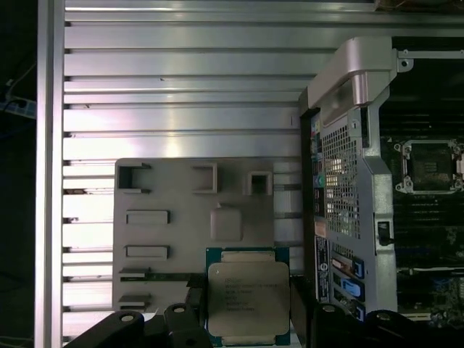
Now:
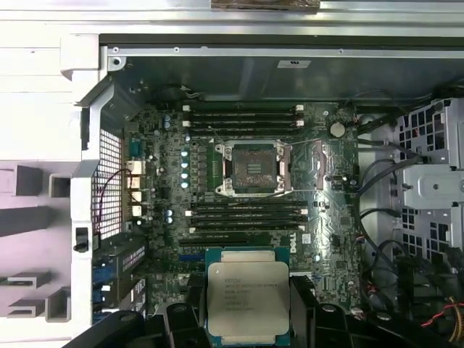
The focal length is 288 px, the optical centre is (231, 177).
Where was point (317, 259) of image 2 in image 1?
out of view
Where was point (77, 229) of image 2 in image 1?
[379, 223]
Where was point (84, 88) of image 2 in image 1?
[377, 88]
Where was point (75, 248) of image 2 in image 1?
[379, 241]
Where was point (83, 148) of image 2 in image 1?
[363, 146]
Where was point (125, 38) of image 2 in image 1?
[415, 41]
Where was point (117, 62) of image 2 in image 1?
[404, 64]
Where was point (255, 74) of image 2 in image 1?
out of view
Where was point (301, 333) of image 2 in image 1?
on the gripper
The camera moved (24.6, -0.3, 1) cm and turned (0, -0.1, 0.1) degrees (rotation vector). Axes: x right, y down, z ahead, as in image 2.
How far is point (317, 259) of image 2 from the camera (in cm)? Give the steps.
Match in image 1: out of view, so can't triangulate
Depth by eye ≈ 38.1 cm
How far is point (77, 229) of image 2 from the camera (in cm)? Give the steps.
Match in image 1: (379, 223)
Lens distortion: small
With the camera's turn undone = (379, 223) rotated by (0, 0.1, -0.1) degrees = (380, 223)
Parallax in x = 380 − 77 = 303 px
Pixels from centre = 380 − 231 = 149 px
Depth = (focal length × move right − pixels from centre × move ahead) ÷ parallax = (288 × 24.6 − 149 × 1) ÷ 303 = (7084.8 − 149) ÷ 303 = 6935.8 ÷ 303 = 22.9 cm
